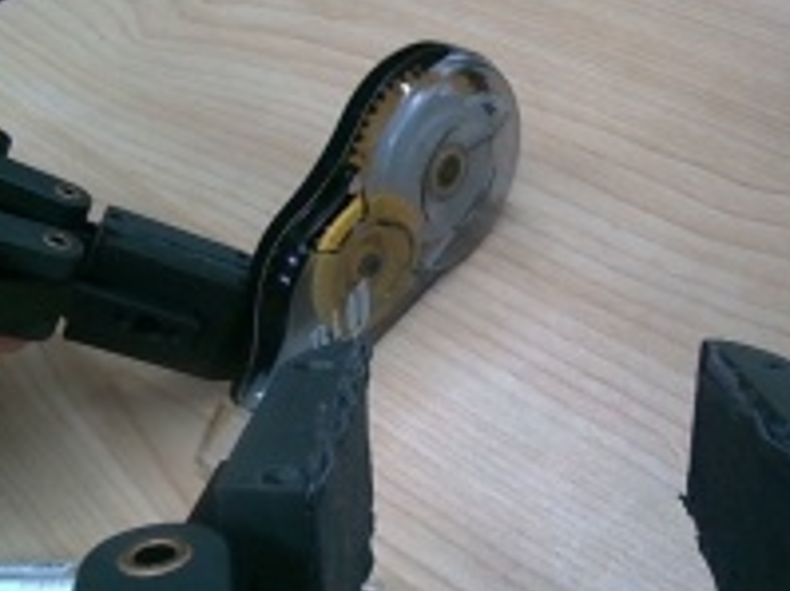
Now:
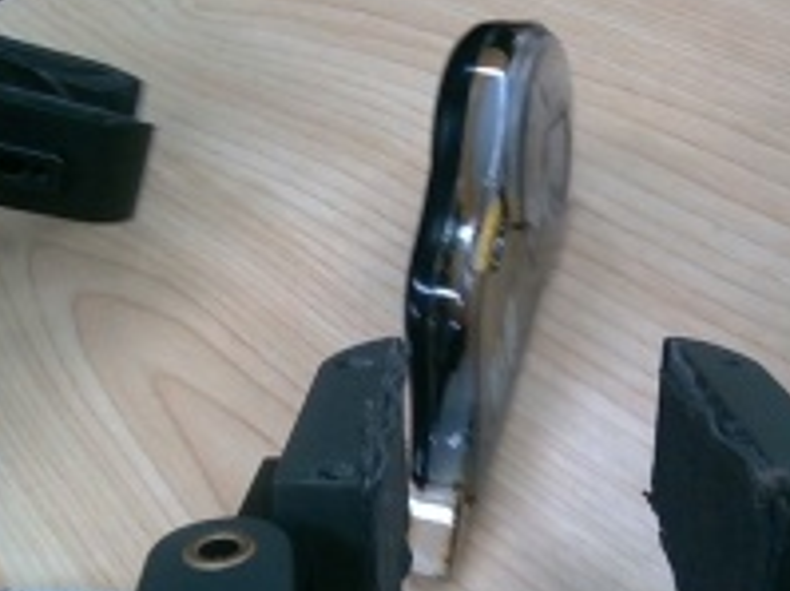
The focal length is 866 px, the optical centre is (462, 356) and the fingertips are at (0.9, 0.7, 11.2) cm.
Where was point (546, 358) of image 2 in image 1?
[461, 343]
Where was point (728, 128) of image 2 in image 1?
[625, 139]
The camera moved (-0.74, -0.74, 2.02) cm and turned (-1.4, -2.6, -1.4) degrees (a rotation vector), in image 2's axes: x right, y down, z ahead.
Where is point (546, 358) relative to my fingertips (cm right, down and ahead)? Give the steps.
Same point in image 1: (461, 343)
Lens distortion: small
Corrected for the turn = (461, 343) rotated by (1.4, 2.6, 1.4) degrees = (501, 322)
Shift in x = 501 - 546 = -45 px
Pixels from centre = 501 - 462 = 39 px
Depth = (focal length * move right - pixels from centre * move ahead) / shift = (866 * (-0.74) - 39 * 2.02) / (-45) = (-640.84 - 78.78) / (-45) = -719.62 / (-45) = 16.0 cm
Right of the camera = (x - centre x) * depth / focal length = (546 - 462) * 16.0 / 866 = 1.6 cm
Down from the camera = (y - centre y) * depth / focal length = (358 - 356) * 16.0 / 866 = 0.0 cm
From the fingertips = (right, down, depth) - fingertips = (1.6, 0.0, 16.0) - (0.9, 0.7, 11.2) = (0.7, -0.7, 4.8) cm
Is that point where the fingertips would close? no
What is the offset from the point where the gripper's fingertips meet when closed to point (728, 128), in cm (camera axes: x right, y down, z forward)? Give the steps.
Same point in image 1: (625, 139)
Lens distortion: small
Corrected for the turn = (625, 139) rotated by (1.4, 2.6, 1.4) degrees = (673, 119)
Shift in x = 673 - 728 = -55 px
Pixels from centre = 673 - 462 = 211 px
Depth = (focal length * move right - pixels from centre * move ahead) / shift = (866 * (-0.74) - 211 * 2.02) / (-55) = (-640.84 - 426.22) / (-55) = -1067.06 / (-55) = 19.4 cm
Right of the camera = (x - centre x) * depth / focal length = (728 - 462) * 19.4 / 866 = 6.0 cm
Down from the camera = (y - centre y) * depth / focal length = (128 - 356) * 19.4 / 866 = -5.1 cm
From the fingertips = (right, down, depth) - fingertips = (6.0, -5.1, 19.4) - (0.9, 0.7, 11.2) = (5.1, -5.8, 8.2) cm
Is that point where the fingertips would close? no
